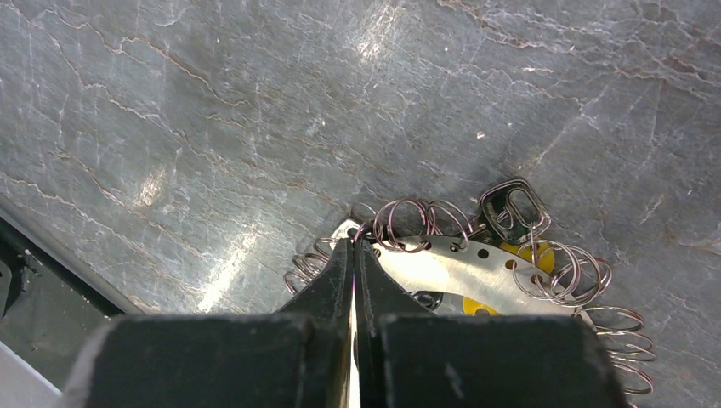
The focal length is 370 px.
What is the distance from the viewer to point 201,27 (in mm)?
157

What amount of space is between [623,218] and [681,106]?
0.04m

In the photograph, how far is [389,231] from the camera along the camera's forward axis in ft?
0.53

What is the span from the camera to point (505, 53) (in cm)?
12.6

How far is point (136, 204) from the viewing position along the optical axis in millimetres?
206

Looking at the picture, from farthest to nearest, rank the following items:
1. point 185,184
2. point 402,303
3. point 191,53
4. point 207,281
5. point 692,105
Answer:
1. point 207,281
2. point 185,184
3. point 191,53
4. point 692,105
5. point 402,303

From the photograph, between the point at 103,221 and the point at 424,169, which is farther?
the point at 103,221

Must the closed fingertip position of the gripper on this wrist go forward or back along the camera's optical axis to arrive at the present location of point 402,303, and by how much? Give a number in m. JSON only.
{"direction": "back", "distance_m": 0.065}

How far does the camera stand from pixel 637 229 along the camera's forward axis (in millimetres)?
133

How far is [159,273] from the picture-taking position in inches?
8.66

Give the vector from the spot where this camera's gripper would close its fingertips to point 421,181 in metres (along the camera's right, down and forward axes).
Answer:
(0.028, -0.027, 0.002)

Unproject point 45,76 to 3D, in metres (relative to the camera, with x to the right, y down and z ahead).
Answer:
(-0.167, -0.068, 0.193)

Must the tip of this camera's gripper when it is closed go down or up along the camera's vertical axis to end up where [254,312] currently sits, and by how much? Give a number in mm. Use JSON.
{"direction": "down", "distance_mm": 43}

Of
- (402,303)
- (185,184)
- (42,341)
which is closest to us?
(402,303)

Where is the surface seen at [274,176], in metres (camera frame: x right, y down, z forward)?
(-0.040, -0.013, 0.172)

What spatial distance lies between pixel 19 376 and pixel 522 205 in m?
0.43

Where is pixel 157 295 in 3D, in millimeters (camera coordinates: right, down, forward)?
(-126, 57, 228)

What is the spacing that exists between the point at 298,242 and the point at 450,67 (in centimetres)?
10.5

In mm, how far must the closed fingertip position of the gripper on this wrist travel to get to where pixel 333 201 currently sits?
28

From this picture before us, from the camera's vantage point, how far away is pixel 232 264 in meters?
0.20

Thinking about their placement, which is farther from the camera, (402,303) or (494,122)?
(494,122)

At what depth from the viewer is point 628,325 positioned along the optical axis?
0.479 ft

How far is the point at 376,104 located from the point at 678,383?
0.17m

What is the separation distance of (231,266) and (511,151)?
152 millimetres

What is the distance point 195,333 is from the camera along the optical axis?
33 millimetres

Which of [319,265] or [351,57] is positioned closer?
[351,57]

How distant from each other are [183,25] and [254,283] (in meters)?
0.13
